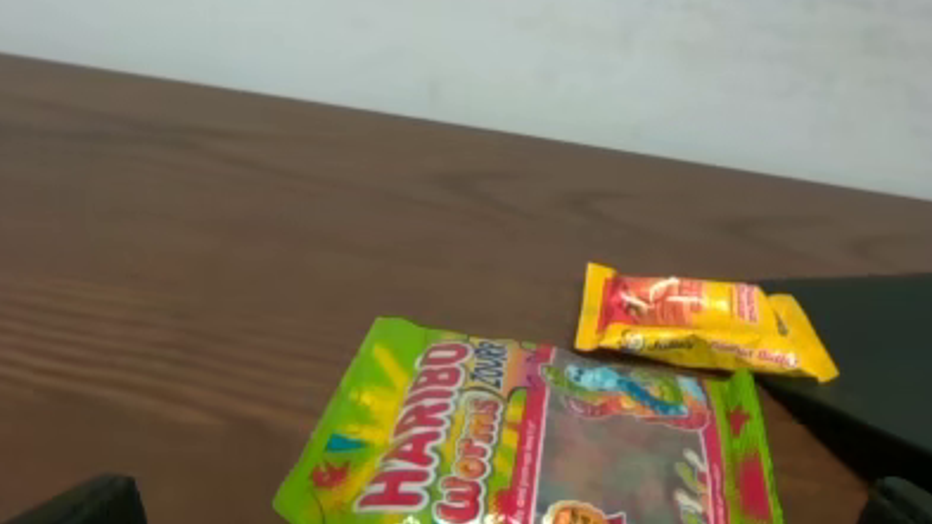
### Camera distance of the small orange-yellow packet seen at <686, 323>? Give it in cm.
around 37.6 centimeters

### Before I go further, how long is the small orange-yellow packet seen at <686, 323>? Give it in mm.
around 119 millimeters

